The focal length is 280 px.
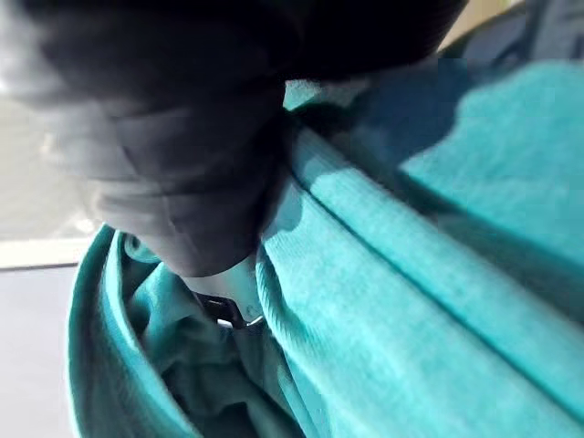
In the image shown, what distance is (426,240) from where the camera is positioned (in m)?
0.055

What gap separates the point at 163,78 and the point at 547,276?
0.076m

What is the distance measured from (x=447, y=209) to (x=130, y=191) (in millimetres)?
71

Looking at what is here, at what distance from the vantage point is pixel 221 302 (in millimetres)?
85

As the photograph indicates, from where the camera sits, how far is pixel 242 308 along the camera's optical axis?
8.6 cm

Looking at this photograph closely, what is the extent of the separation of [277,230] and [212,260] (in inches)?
0.81

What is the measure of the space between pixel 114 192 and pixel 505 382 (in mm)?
83

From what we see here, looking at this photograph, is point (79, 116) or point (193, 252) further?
point (193, 252)

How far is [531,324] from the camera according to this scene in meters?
0.044

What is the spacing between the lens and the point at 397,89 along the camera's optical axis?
70 mm

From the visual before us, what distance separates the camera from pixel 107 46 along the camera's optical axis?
0.038 metres

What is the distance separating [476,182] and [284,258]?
0.047 meters

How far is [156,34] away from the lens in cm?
3.9

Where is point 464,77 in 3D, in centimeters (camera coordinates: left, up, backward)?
(-4.1, 3.4, -6.3)

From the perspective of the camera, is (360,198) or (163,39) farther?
(360,198)

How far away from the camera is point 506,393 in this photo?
0.044m

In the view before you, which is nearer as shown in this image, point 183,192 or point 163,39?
point 163,39

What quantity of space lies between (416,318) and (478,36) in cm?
8.6

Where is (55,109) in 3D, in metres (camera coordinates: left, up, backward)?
(0.038, 0.020, -0.046)

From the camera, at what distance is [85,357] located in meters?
0.095

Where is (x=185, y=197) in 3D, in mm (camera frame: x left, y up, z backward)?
(23, 7, -63)
